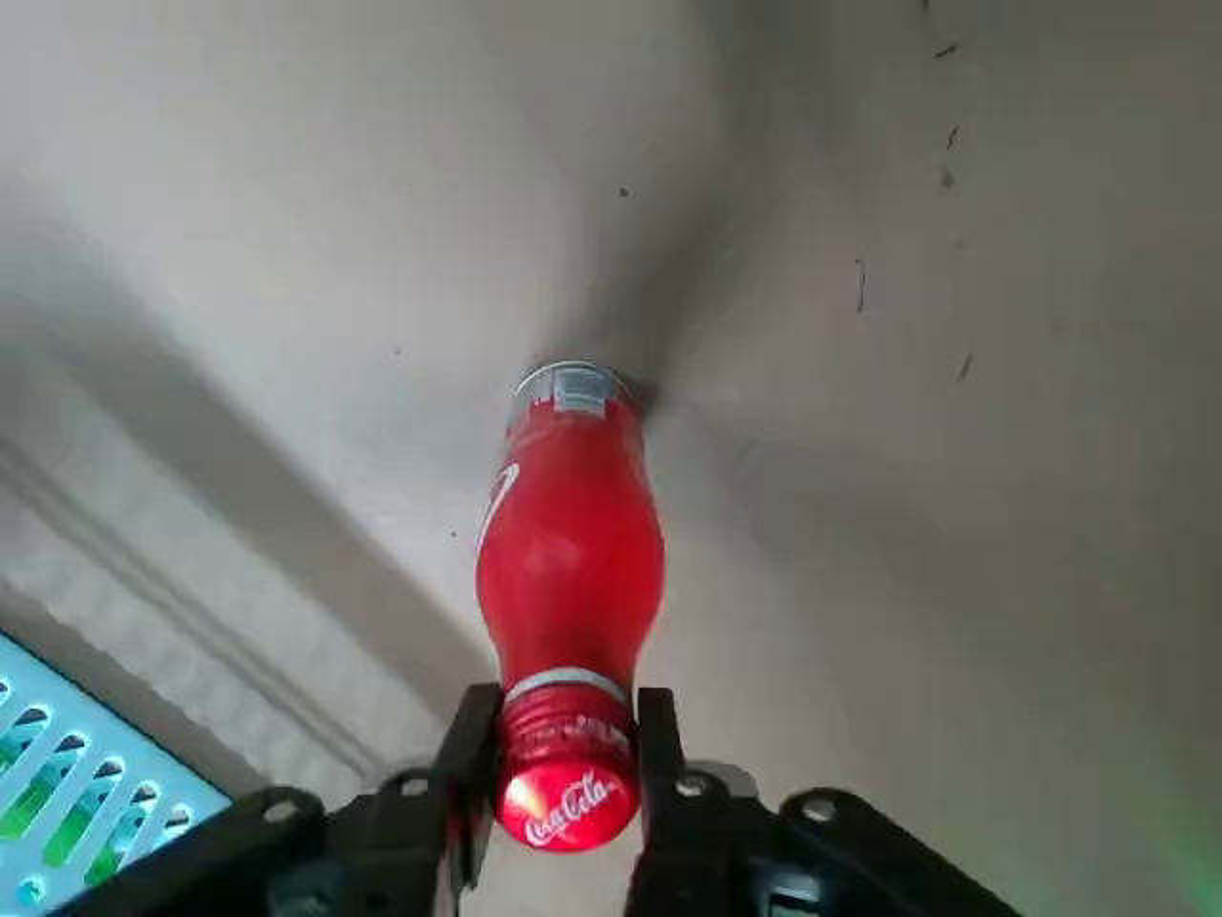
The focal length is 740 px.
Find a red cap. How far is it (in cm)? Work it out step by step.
Position in the image: (566, 801)
Edges: (567, 684), (567, 851)
Apparent size = 851 - 684 = 167 px
Actual size ≈ 2.8 cm
Distance = focal length × actual size / apparent size = 740 × 2.8 / 167 = 12.4 cm
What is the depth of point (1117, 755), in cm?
40.2
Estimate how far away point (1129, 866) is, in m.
0.44
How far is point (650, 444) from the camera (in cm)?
30.7
